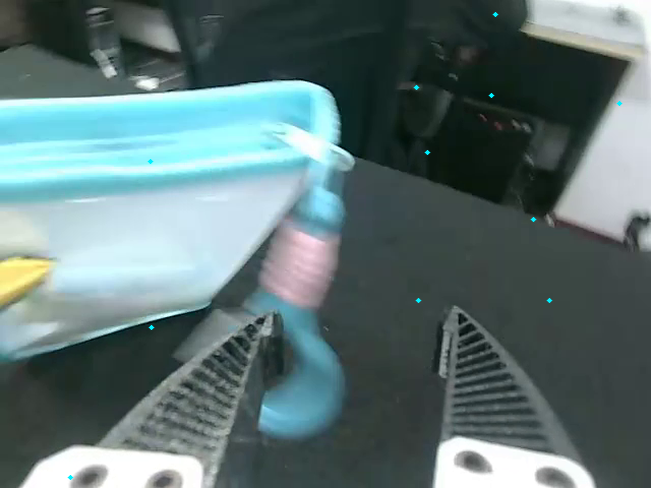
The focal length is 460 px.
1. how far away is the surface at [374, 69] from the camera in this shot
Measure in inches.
The distance between the lens and the surface at [374, 69] is 27.9 in.
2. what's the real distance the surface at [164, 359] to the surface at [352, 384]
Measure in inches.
distance from the surface at [164, 359] to the surface at [352, 384] is roughly 4.5 in
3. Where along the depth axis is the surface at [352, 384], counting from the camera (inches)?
In camera coordinates, the surface at [352, 384] has a depth of 11.0 in.
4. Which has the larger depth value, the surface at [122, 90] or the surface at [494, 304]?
Measured from the camera, the farther of the surface at [122, 90] and the surface at [494, 304] is the surface at [122, 90].
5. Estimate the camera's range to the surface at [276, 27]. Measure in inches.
The surface at [276, 27] is at a depth of 26.2 in.
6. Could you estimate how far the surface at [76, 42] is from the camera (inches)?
The camera depth at the surface at [76, 42] is 62.1 in.
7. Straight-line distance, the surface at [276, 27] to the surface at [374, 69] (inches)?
The surface at [276, 27] and the surface at [374, 69] are 6.3 in apart.
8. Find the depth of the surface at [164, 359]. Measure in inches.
From the lens, the surface at [164, 359] is about 10.9 in away.
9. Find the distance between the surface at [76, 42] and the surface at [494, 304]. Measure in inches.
The surface at [76, 42] and the surface at [494, 304] are 69.0 in apart.
